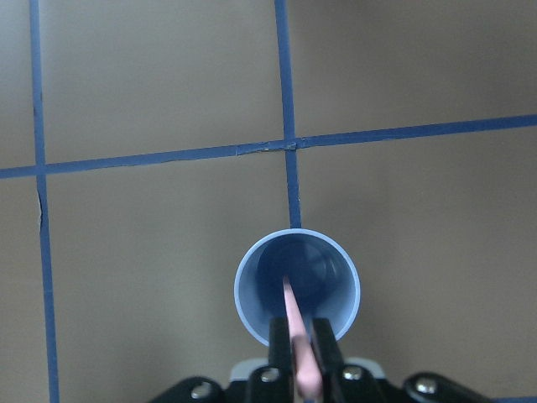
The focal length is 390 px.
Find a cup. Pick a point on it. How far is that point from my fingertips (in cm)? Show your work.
Where the fingertips would meet: pixel (298, 342), depth: about 16.0 cm
Cup: pixel (320, 269), depth: about 34.3 cm
Forward = object depth - fingertip depth = 34.3 - 16.0 = 18.3 cm
Right of the fingertips: about 3.2 cm
Down from the fingertips: about 0.2 cm
Distance = sqrt(forward^2 + right^2 + down^2) = sqrt(18.3^2 + 3.2^2 + 0.2^2) = 18.6 cm
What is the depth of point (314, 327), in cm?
14.9
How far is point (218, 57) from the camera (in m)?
0.366
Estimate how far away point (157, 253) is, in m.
0.364
